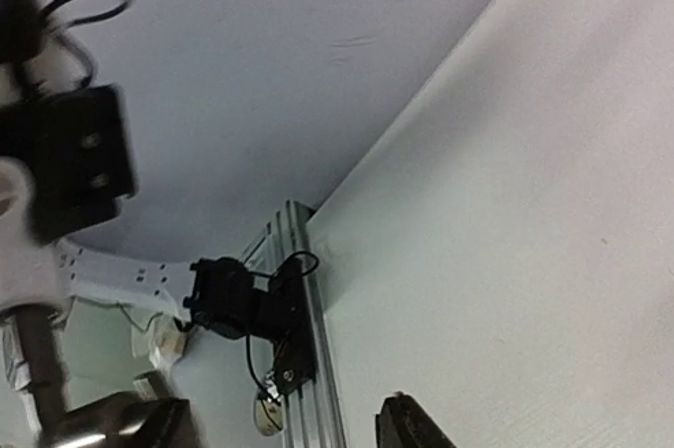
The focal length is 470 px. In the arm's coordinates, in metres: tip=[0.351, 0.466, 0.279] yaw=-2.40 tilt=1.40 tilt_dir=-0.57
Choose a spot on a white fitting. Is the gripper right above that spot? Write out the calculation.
White fitting: pixel (18, 275)
Going straight down, the gripper lands at: (647, 443)
Gap right in the image ≈ -0.083 m
Gap up in the image ≈ 0.056 m
Image right, in the arm's axes = (cos(yaw), sin(yaw)) = (cos(-2.40), sin(-2.40)) = (-0.737, -0.675)
Image up, in the arm's axes = (-sin(yaw), cos(yaw)) = (0.675, -0.737)
Move = gap right × image right + gap up × image up = -0.083 × (-0.737, -0.675) + 0.056 × (0.675, -0.737) = (0.099, 0.015) m
New position = tip + move = (0.351, 0.466) + (0.099, 0.015) = (0.450, 0.481) m
Length of the move = √(0.099² + 0.015²) = 0.100 m
Lined up (within 0.02 m)? 0.100 ≥ 0.02, so no
